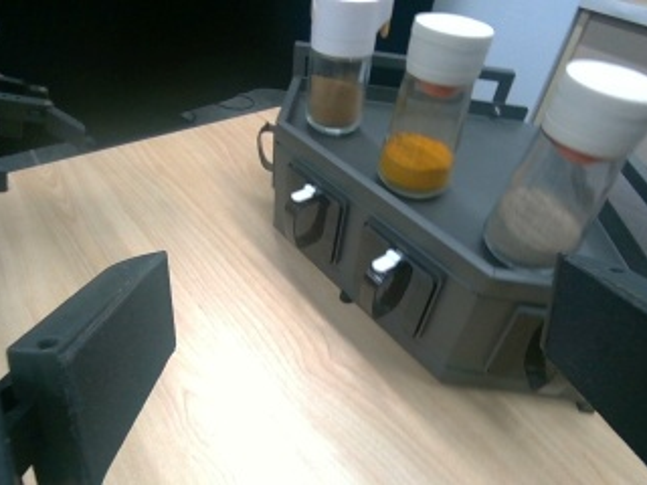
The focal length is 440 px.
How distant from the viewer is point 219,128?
727 millimetres

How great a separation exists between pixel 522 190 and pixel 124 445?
33.8 centimetres

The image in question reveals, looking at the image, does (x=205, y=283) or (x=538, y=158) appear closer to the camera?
(x=538, y=158)

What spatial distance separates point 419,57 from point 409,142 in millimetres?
65

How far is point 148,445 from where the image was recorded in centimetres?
32.4

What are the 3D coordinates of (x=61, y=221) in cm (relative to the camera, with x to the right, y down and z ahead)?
(-30.8, -2.5, 51.1)

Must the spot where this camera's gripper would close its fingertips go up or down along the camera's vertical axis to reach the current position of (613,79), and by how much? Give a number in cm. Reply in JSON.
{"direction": "up", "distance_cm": 10.1}

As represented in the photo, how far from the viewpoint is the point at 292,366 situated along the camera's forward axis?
390 millimetres

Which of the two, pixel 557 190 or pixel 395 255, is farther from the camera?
pixel 395 255

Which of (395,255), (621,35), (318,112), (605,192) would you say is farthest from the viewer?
(621,35)

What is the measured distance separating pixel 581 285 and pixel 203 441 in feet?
1.035

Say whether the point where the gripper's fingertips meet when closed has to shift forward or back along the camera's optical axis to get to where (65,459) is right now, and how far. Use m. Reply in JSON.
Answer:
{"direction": "back", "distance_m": 0.049}

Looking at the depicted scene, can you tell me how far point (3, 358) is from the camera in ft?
1.208

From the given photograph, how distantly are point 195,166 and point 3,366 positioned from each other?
1.149 feet

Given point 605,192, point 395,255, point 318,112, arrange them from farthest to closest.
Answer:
point 318,112 > point 395,255 > point 605,192

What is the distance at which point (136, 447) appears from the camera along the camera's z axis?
1.055 feet

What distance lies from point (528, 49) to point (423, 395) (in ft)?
5.276

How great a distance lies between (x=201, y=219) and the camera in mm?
537

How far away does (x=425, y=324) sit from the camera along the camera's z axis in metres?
0.366

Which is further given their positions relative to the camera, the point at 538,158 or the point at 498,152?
the point at 498,152

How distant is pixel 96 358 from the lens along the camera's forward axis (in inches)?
2.67

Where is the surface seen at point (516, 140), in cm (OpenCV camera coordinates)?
(21.6, -11.4, 49.4)

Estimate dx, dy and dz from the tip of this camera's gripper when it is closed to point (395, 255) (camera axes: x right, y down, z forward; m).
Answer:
(0.049, 0.004, 0.239)

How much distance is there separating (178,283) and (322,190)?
0.588 ft

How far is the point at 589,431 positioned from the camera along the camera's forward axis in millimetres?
369

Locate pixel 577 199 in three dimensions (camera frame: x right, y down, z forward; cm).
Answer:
(15.9, -2.7, 27.6)

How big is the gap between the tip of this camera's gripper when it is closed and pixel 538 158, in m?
0.223
